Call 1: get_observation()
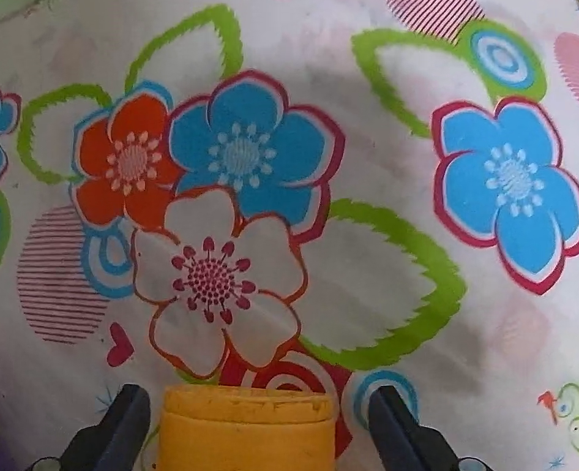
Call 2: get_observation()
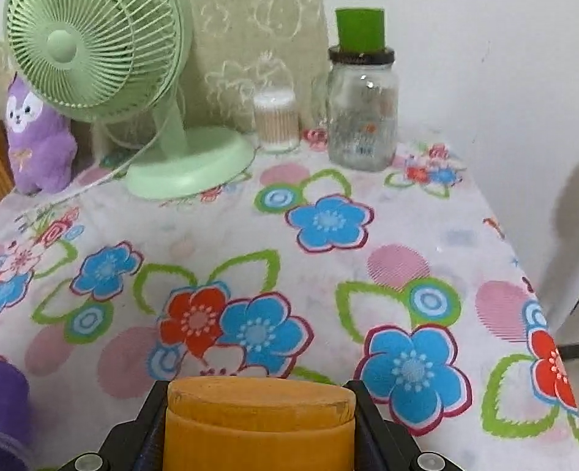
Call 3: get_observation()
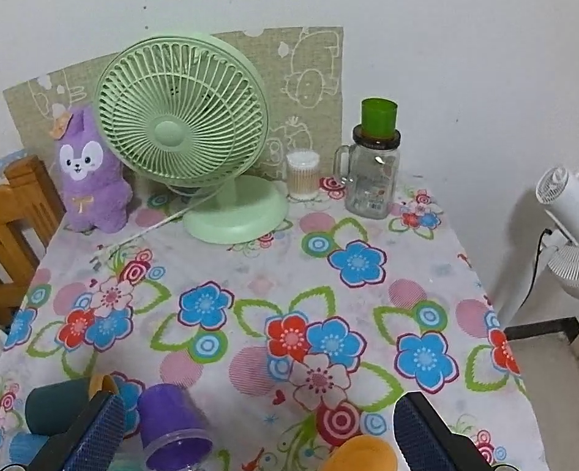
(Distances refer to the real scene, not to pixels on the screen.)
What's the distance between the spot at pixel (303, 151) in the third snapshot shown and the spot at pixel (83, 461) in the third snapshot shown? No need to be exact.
62 centimetres
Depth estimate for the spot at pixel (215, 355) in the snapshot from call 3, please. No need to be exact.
43 centimetres
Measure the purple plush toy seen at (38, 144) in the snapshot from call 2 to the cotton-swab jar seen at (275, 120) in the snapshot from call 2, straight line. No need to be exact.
35 centimetres
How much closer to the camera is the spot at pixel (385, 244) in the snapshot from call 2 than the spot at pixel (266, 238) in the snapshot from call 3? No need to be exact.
25 centimetres
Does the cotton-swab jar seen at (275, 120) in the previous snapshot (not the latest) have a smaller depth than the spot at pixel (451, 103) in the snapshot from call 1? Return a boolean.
false
